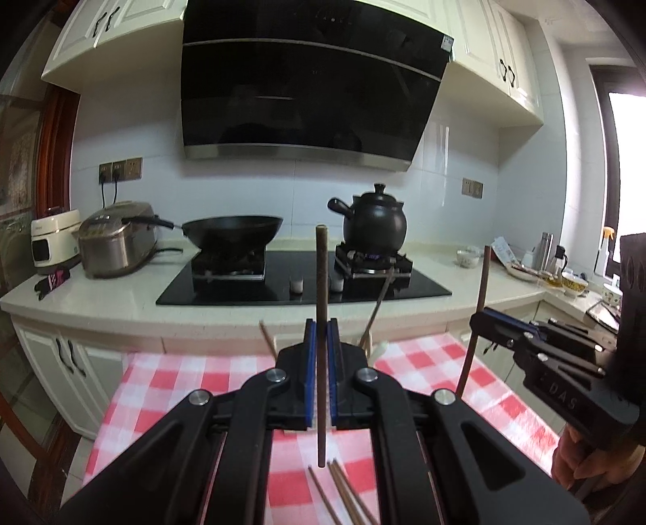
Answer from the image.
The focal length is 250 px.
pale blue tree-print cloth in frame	N.
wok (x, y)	(234, 232)
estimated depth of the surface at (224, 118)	694 mm.
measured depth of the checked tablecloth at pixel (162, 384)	375 mm.
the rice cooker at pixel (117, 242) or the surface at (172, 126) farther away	The surface at (172, 126).
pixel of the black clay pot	(376, 222)
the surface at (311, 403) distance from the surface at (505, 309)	895 mm.
